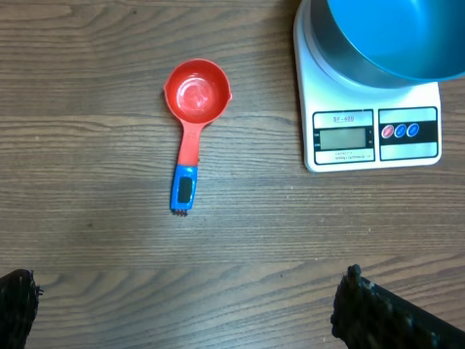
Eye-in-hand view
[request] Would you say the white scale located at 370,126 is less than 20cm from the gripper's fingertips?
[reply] No.
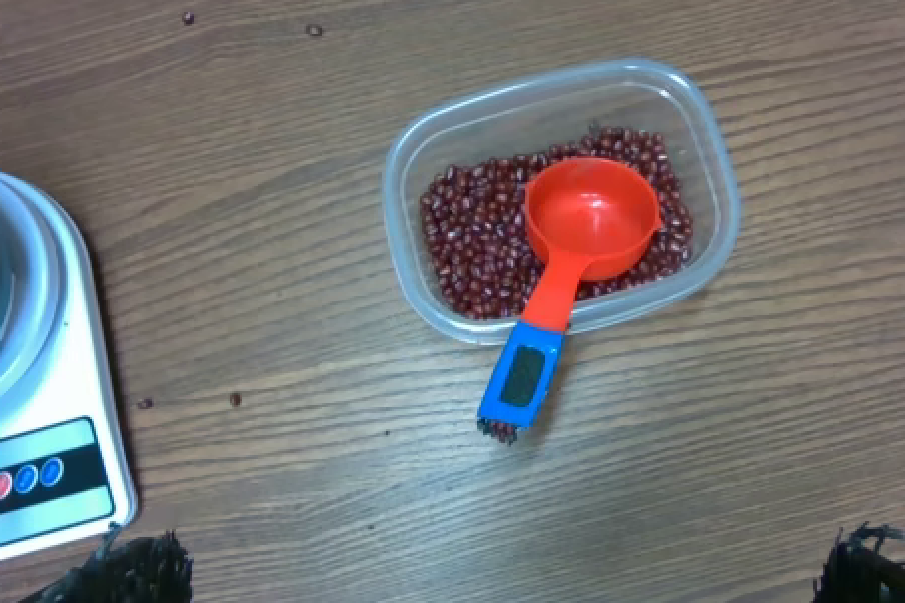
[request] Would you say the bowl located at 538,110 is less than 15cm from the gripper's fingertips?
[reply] No.
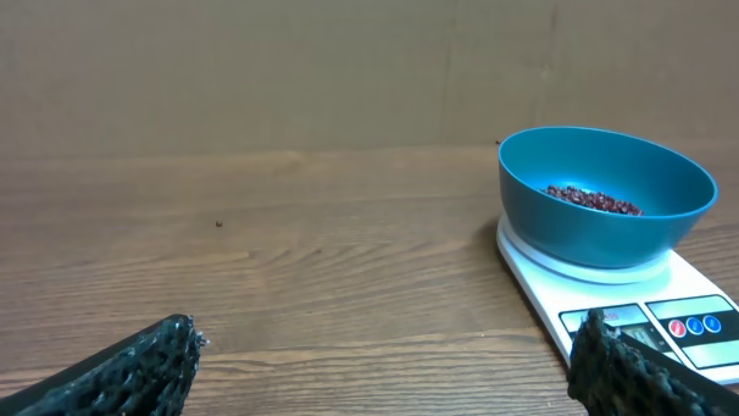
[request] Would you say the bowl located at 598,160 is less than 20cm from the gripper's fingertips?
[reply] No.
